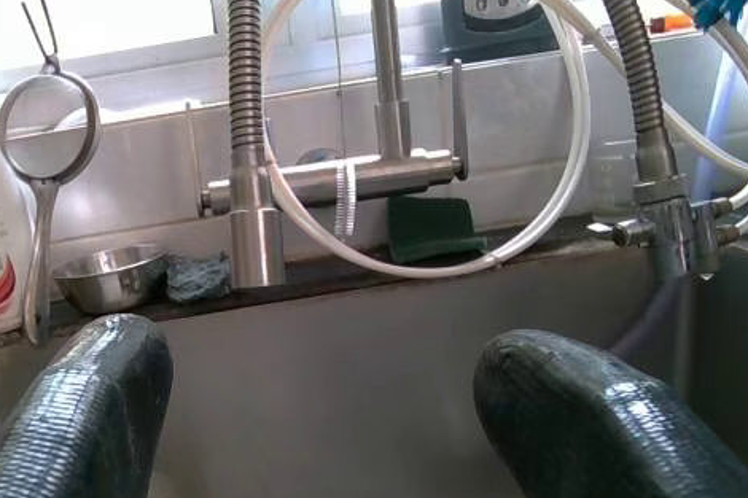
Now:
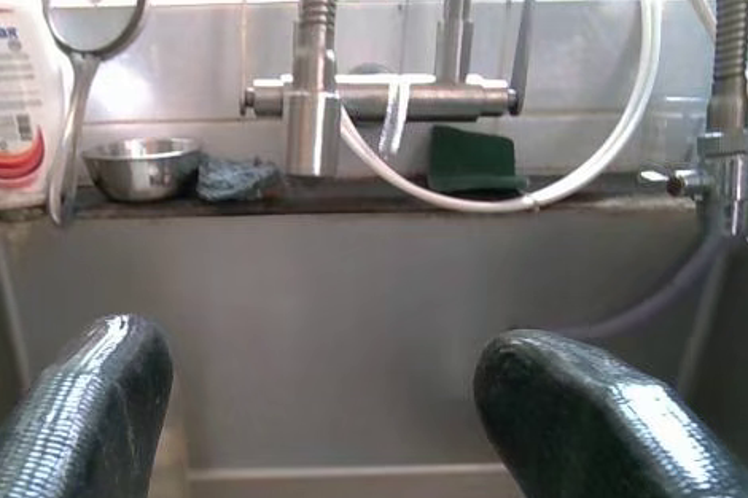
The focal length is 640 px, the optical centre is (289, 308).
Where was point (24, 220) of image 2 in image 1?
[3, 345]
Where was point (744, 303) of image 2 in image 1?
[717, 328]
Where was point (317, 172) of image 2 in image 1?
[266, 280]
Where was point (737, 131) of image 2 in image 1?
[668, 178]
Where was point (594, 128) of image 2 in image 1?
[543, 177]
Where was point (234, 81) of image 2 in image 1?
[190, 184]
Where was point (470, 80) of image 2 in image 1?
[414, 153]
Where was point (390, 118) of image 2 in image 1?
[342, 201]
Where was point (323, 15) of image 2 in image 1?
[251, 133]
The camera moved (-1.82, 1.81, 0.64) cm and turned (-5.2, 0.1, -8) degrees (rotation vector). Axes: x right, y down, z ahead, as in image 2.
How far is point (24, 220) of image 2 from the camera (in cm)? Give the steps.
Same point in image 1: (3, 345)
Lens distortion: small
Corrected for the turn = (3, 345) rotated by (5.2, -0.1, 8) degrees = (3, 247)
Shift in y = 247 − 220 = 27 px
Pixels from centre = 247 − 308 = -61 px
Depth = (focal length × move down − pixels from centre × move ahead) / shift = (640 × 1.81 − (-61) × 0.64) / 27 = (1158.4 − (-39.04)) / 27 = 1197.44 / 27 = 44.3 cm
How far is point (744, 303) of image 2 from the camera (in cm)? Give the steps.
Same point in image 1: (717, 328)
Lens distortion: small
Corrected for the turn = (717, 328) rotated by (5.2, -0.1, 8) degrees = (711, 329)
Shift in x = 711 − 744 = -33 px
Pixels from centre = 711 − 289 = 422 px
Depth = (focal length × move right − pixels from centre × move ahead) / shift = (640 × (-1.82) − 422 × 0.64) / (-33) = (-1164.8 − 270.08) / (-33) = -1434.88 / (-33) = 43.5 cm
